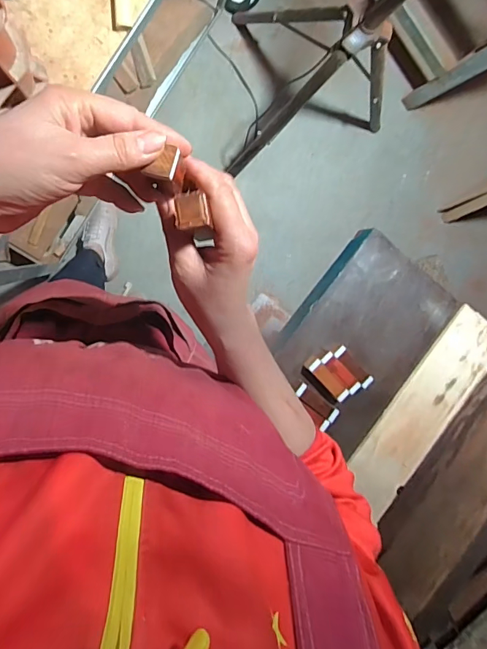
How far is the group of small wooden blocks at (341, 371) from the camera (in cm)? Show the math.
Endpoints: (318, 355), (354, 395)
Real span ≈ 8.7 cm
Span in pixels = √((354 − 318)² + (395 − 355)²) = 54 px
Focal length ≈ 430 px
Distance = focal length × real span / span in pixels = 430 × 8.7 / 54 = 69.3 cm
